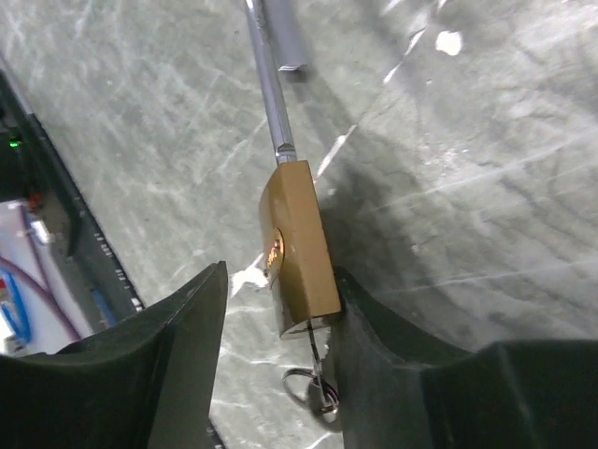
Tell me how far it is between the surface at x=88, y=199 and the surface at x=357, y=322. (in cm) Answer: About 29.1 cm, straight-line.
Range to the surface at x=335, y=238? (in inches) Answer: About 6.0 in from the camera.
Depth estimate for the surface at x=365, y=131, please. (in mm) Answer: About 132 mm.
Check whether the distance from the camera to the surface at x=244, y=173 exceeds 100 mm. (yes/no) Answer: Yes.
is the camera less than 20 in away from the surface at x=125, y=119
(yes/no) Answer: Yes.
